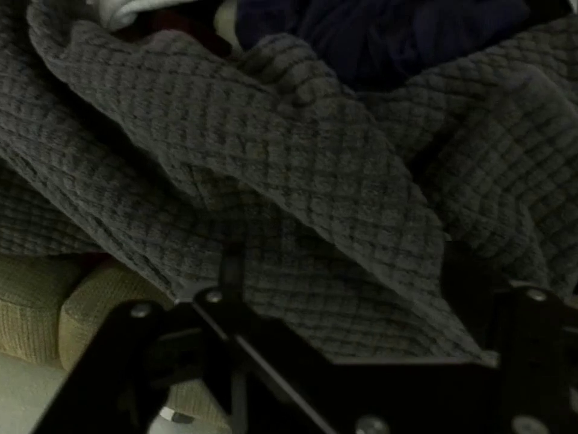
How far is point (x=199, y=210) from point (x=24, y=91)? (Unit: inches) Number only.
6.1

How far is point (x=409, y=139) from point (x=543, y=320)? (Unit: inches) Number only.
7.4

How far is point (x=465, y=97) from point (x=24, y=187)? (Unit: inches) Number only.
17.0

distance camera point (x=543, y=320)
(Unit: inches) Number only.
4.3

Check: point (x=199, y=210) nearer than 5.1 in to camera? Yes or no?
No

Can you tell if point (x=567, y=70) is closer to the camera than point (x=24, y=187)? Yes or no?
Yes

